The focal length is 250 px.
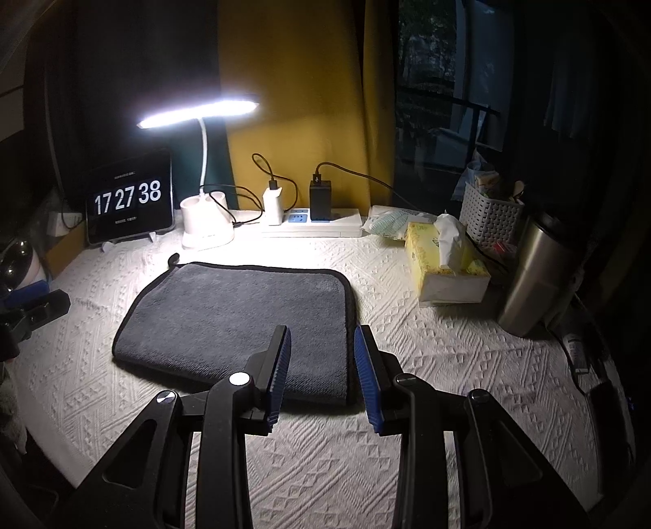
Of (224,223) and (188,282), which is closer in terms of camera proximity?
(188,282)

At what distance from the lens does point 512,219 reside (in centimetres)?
35.2

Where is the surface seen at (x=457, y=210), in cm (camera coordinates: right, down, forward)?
(28.6, -11.7, 46.6)

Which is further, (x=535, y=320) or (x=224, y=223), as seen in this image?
(x=224, y=223)

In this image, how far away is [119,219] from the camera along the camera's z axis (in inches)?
16.52

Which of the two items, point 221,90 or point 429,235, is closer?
point 429,235

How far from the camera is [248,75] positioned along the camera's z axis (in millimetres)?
328

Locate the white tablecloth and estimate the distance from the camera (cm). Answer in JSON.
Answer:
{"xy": [427, 326], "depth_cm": 28.9}

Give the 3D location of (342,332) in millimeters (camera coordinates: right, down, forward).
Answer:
(22, 73, 270)

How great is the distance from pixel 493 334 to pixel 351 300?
0.659ft

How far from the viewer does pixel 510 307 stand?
10.10 inches

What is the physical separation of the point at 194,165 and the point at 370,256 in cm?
40.5

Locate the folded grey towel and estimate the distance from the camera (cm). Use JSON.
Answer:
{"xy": [240, 313], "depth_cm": 29.6}

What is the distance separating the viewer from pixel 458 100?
154.8 centimetres

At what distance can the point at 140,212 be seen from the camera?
17.03 inches

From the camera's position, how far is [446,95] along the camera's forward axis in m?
1.559

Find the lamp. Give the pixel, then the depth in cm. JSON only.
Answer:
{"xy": [199, 110], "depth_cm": 23.5}

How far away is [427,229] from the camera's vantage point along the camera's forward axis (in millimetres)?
334

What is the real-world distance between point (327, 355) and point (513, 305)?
0.243 metres

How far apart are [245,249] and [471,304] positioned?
37.7 cm
